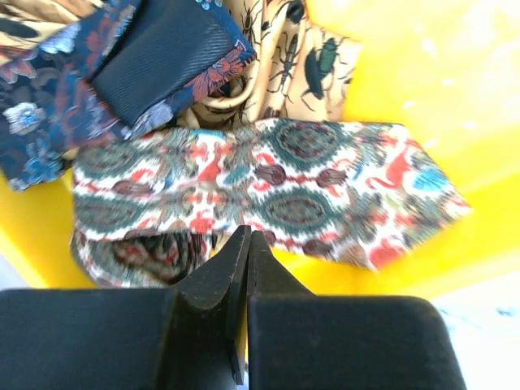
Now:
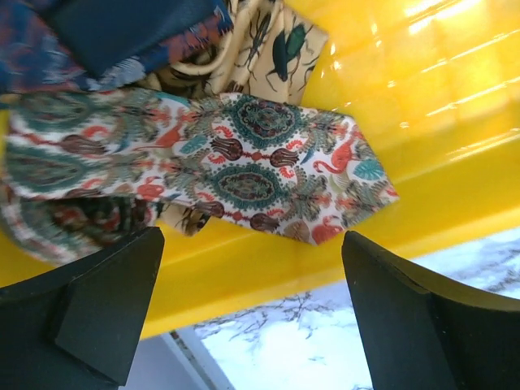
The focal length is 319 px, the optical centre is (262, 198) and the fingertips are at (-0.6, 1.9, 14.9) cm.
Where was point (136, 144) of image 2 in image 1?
[180, 181]
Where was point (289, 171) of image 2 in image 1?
[339, 191]
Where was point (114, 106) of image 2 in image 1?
[157, 148]
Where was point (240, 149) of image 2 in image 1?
[284, 174]
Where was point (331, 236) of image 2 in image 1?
[391, 258]
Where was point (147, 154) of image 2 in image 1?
[194, 189]
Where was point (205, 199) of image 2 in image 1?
[256, 228]
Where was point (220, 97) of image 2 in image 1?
[256, 125]
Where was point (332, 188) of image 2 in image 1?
[389, 204]
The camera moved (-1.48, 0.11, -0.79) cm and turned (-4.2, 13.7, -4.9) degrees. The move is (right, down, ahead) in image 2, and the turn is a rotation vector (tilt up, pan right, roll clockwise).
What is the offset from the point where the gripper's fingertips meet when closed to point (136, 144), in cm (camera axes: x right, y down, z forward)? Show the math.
Same point in image 1: (180, 181)
Lens distortion: small
Corrected for the turn = (180, 181) rotated by (4.2, -13.7, 4.9) degrees = (94, 143)
Disparity in x = 94 - 136 = -42 px
Pixels from centre = 94 - 262 = -168 px
Depth = (focal length * move right - pixels from centre * move ahead) / disparity = (319 * (-1.48) - (-168) * (-0.79)) / (-42) = (-472.12 - 132.72) / (-42) = -604.84 / (-42) = 14.4 cm
Right of the camera = (x - centre x) * depth / focal length = (136 - 262) * 14.4 / 319 = -5.7 cm
Down from the camera = (y - centre y) * depth / focal length = (144 - 198) * 14.4 / 319 = -2.4 cm
From the fingertips = (right, down, depth) - fingertips = (-5.7, -2.4, 14.4) - (-0.6, 1.9, 14.9) = (-5.1, -4.3, -0.5) cm
Would the fingertips close on that exact spot? no
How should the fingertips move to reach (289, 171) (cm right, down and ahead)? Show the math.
Same point in image 1: (339, 191)
Lens distortion: small
Corrected for the turn = (339, 191) rotated by (4.2, -13.7, 4.9) degrees = (263, 171)
Disparity in x = 263 - 289 = -26 px
Pixels from centre = 263 - 262 = 1 px
Depth = (focal length * move right - pixels from centre * move ahead) / disparity = (319 * (-1.48) - 1 * (-0.79)) / (-26) = (-472.12 - (-0.79)) / (-26) = -471.33 / (-26) = 18.1 cm
Right of the camera = (x - centre x) * depth / focal length = (289 - 262) * 18.1 / 319 = 1.5 cm
Down from the camera = (y - centre y) * depth / focal length = (171 - 198) * 18.1 / 319 = -1.5 cm
From the fingertips = (right, down, depth) - fingertips = (1.5, -1.5, 18.1) - (-0.6, 1.9, 14.9) = (2.1, -3.4, 3.2) cm
Would the fingertips close on that exact spot? no
